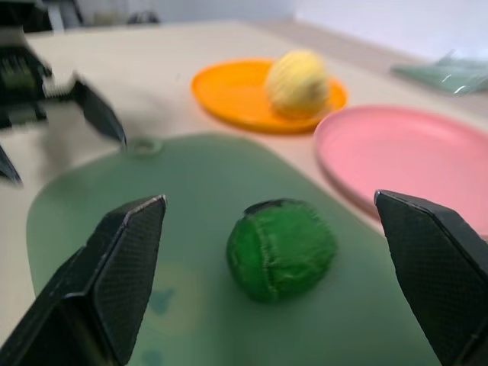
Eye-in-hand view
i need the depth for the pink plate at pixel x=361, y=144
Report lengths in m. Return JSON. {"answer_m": 0.313}
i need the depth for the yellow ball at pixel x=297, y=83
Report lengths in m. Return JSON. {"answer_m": 0.315}
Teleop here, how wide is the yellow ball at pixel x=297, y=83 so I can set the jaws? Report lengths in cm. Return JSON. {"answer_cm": 6.9}
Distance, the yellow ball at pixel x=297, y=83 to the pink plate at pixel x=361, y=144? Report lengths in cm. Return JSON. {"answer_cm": 9.2}
